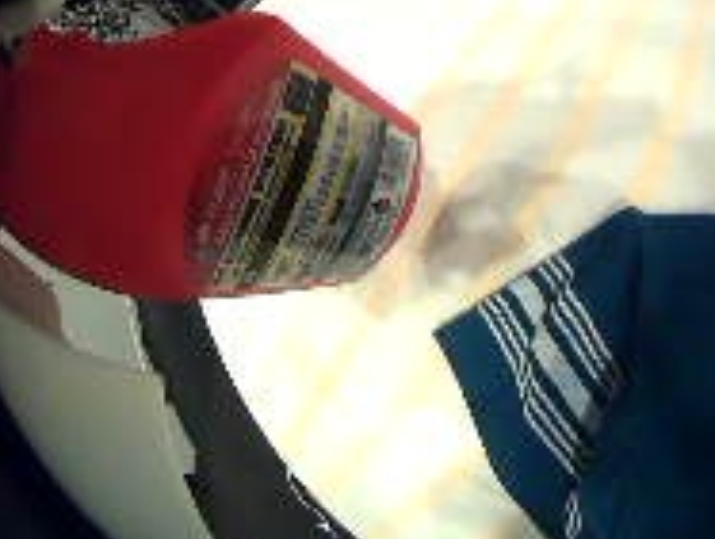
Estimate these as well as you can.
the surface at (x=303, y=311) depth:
310 mm
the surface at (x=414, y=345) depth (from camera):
229 mm
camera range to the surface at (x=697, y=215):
92 mm
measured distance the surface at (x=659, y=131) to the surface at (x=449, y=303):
202 mm
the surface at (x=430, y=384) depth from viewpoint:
219 mm
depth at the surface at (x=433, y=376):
218 mm
